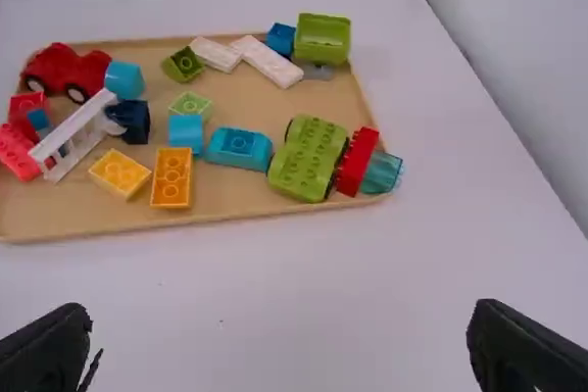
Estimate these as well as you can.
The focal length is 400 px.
Would a ruler show the yellow block at (115, 172) as wider than 2 centimeters? Reply YES or NO.

YES

depth from camera for the yellow block at (115, 172)
Reply in plain English.

Roughly 36.1 centimeters.

Distance between the yellow block at (115, 172) and the tan tray at (36, 210) please
Reply in plain English.

Best guess: 7.9 centimeters.

